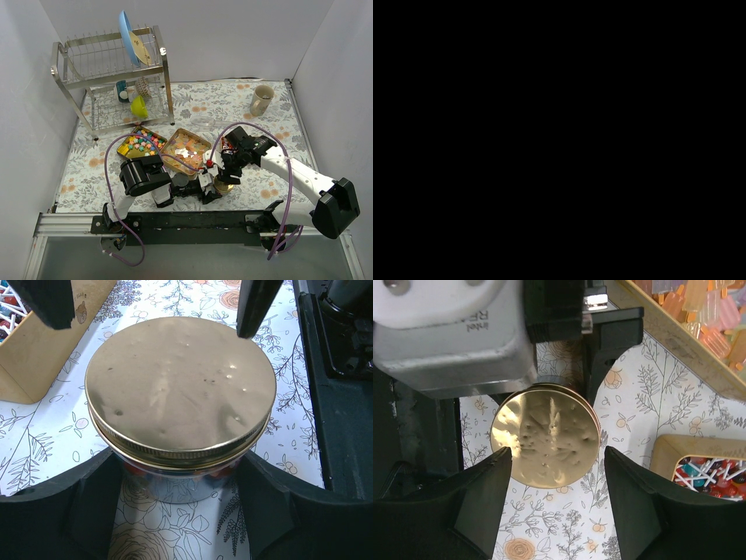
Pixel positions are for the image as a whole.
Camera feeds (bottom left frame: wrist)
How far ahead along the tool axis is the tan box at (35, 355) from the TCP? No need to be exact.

0.06 m

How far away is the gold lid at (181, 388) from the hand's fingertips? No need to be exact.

0.06 m

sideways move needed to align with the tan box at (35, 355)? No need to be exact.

0.10 m left

